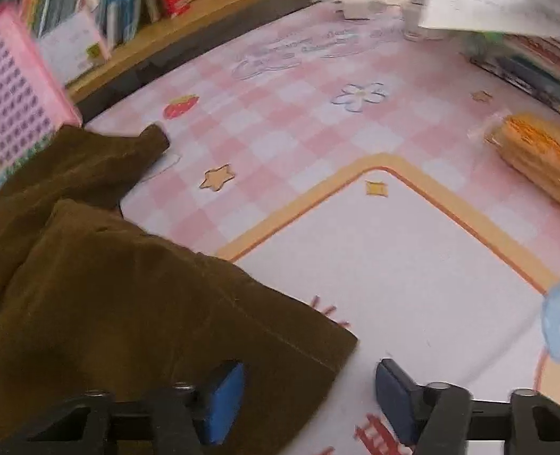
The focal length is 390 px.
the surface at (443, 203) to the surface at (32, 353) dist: 22.4 centimetres
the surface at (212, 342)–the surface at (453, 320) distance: 10.5 centimetres
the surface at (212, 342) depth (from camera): 14.8 centimetres
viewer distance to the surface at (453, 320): 16.1 centimetres
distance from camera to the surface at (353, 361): 15.9 centimetres
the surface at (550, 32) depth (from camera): 19.4 centimetres
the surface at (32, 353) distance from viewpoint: 15.3 centimetres
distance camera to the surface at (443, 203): 20.5 centimetres
